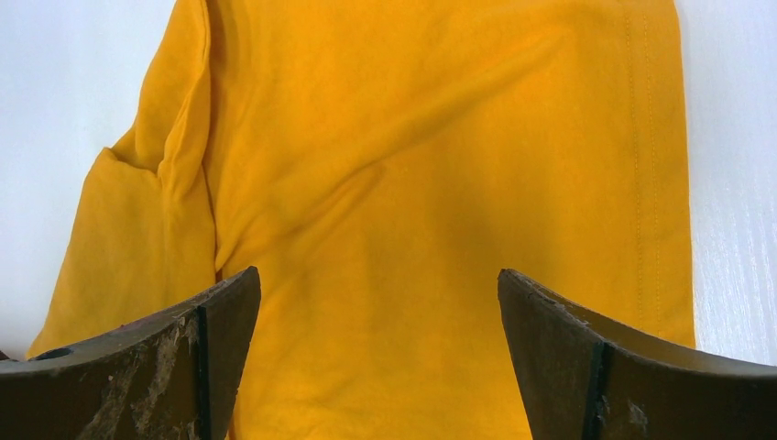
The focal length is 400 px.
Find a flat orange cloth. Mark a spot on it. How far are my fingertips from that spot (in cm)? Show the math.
Where the fingertips would meet: pixel (378, 277), depth: about 14.9 cm
Flat orange cloth: pixel (412, 137), depth: about 21.7 cm
Ahead = object depth - fingertip depth = 21.7 - 14.9 = 6.8 cm
Right of the fingertips: about 1.7 cm
Down from the fingertips: about -6.7 cm
Straight-line distance = sqrt(ahead^2 + right^2 + down^2) = sqrt(6.8^2 + 1.7^2 + (-6.7)^2) = 9.7 cm
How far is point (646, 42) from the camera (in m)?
0.183
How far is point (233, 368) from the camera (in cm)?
12.1
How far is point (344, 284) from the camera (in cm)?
22.7
